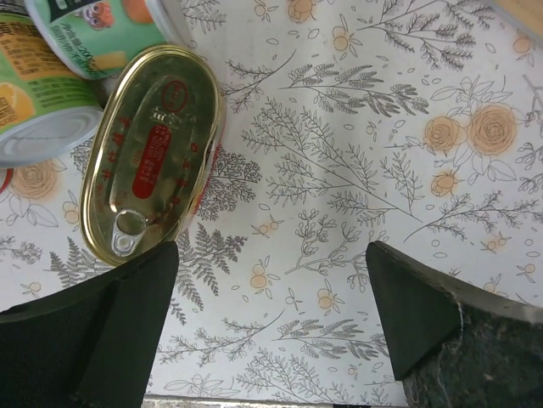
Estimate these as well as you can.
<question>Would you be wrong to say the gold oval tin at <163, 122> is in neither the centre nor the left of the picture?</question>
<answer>Yes</answer>
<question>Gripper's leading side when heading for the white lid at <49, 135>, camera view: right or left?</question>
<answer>Left</answer>
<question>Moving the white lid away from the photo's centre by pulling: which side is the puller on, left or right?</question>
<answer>Left</answer>
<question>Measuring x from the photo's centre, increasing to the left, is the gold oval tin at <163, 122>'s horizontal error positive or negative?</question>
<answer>Positive</answer>
